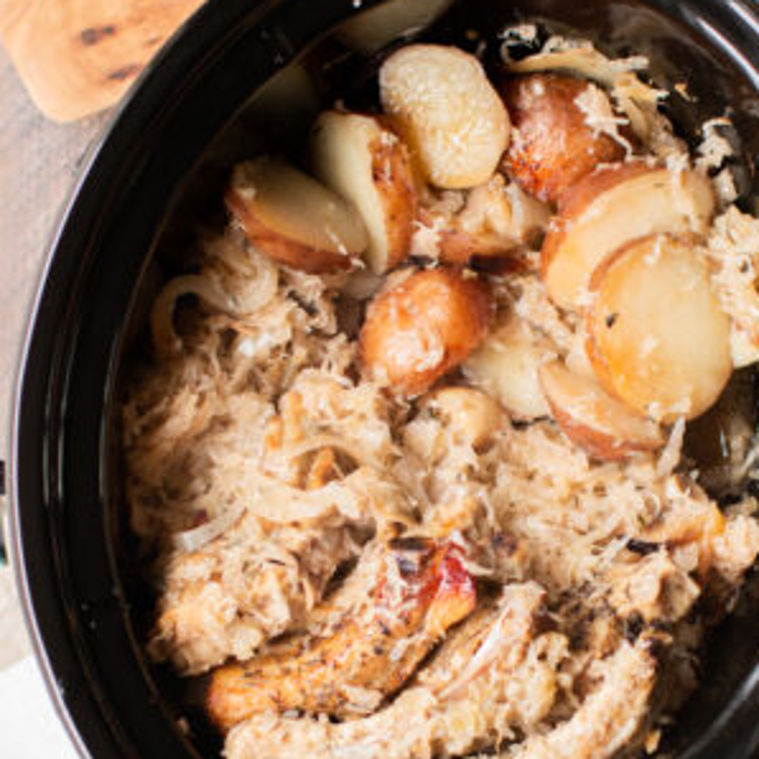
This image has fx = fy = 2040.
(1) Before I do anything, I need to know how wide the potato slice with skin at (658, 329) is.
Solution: 0.04 metres.
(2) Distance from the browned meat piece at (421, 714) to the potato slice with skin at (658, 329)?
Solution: 0.14 metres.
